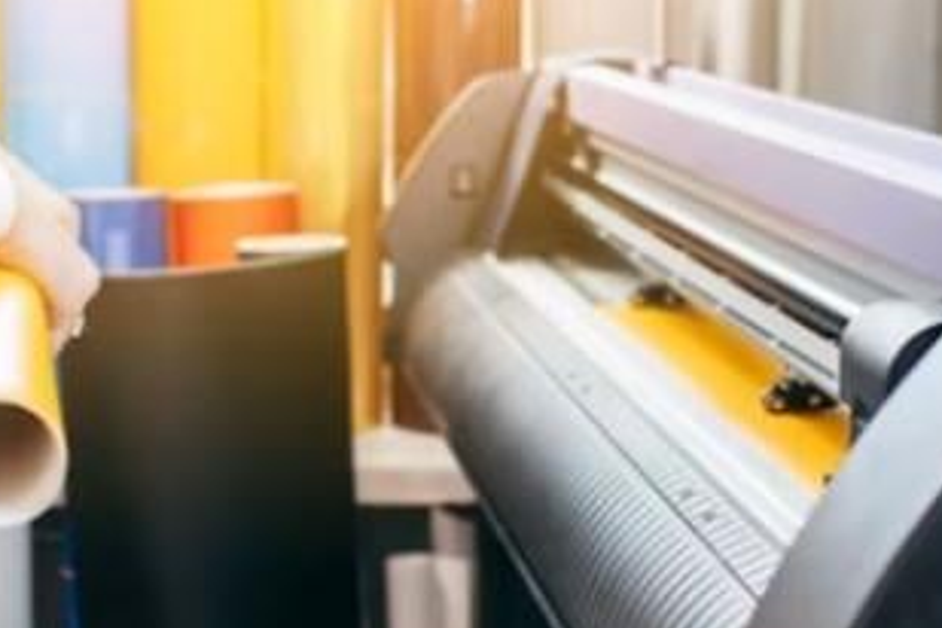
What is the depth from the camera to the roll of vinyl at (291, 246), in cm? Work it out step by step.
Edges: (235, 248), (347, 240)
True size parallel to the image plane ≈ 11.4 cm
Size in the image = √((347 - 235)² + (248 - 240)²) = 112 px
Focal length ≈ 2170 px
Distance from the camera = focal length · true size / size in the image = 2170 · 11.4 / 112 = 220.9 cm
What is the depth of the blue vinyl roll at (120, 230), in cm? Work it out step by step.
Edges: (80, 234), (169, 234)
True size parallel to the image plane ≈ 9.6 cm
Size in the image = 169 - 80 = 89 px
Distance from the camera = focal length · true size / size in the image = 2170 · 9.6 / 89 = 234.1 cm
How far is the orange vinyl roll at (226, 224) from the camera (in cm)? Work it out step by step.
Edges: (169, 227), (300, 220)
True size parallel to the image plane ≈ 14.3 cm
Size in the image = √((300 - 169)² + (227 - 220)²) = 131 px
Distance from the camera = focal length · true size / size in the image = 2170 · 14.3 / 131 = 236.9 cm
